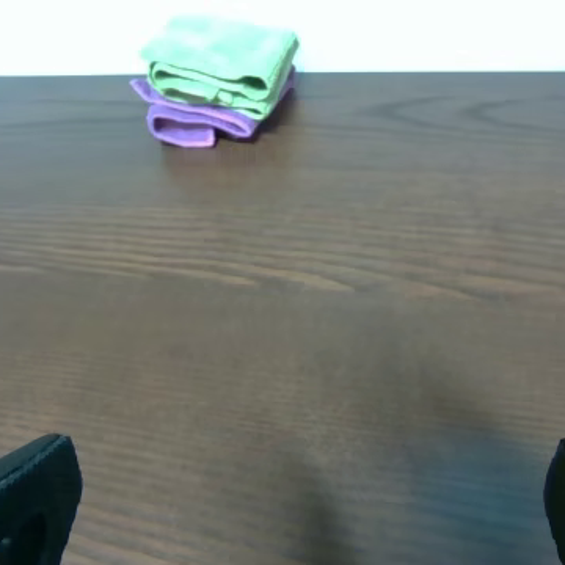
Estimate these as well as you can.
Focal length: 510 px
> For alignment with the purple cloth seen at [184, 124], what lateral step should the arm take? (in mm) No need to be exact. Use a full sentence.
With respect to the gripper tips, the lateral displacement of the purple cloth is 115 millimeters to the left.
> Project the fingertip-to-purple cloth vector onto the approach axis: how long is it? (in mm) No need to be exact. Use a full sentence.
Depth-wise, along the approach, the purple cloth lies in front of the fingers by 413 millimeters.
